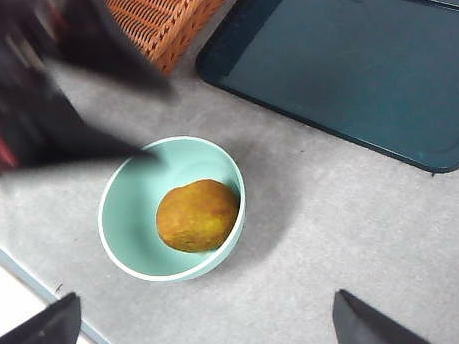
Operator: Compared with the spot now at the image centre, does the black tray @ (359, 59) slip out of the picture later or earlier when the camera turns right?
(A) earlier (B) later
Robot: B
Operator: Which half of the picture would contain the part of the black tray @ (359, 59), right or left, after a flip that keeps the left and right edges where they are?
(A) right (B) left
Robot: A
